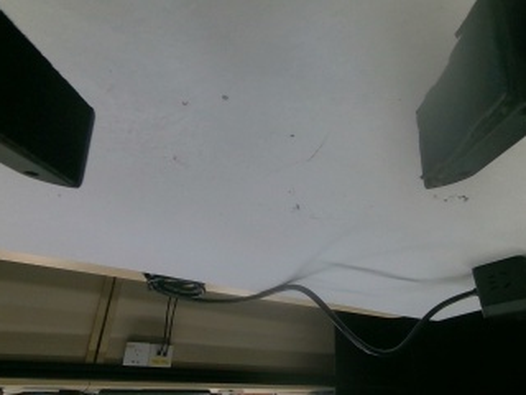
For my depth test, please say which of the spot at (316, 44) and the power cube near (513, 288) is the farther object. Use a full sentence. In this photo, of the spot at (316, 44) and the power cube near (513, 288), the more distant one is the power cube near (513, 288).
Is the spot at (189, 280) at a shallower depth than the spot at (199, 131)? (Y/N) N
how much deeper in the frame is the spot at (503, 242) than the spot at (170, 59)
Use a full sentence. How much farther the spot at (503, 242) is than the spot at (170, 59) from the camera: 167 mm.
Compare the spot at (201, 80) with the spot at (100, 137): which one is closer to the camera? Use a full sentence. The spot at (201, 80) and the spot at (100, 137) differ in depth, and the closer of them is the spot at (201, 80).
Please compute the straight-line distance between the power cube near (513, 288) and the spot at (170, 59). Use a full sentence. Going straight from the power cube near (513, 288) to the spot at (170, 59) covers 394 mm.
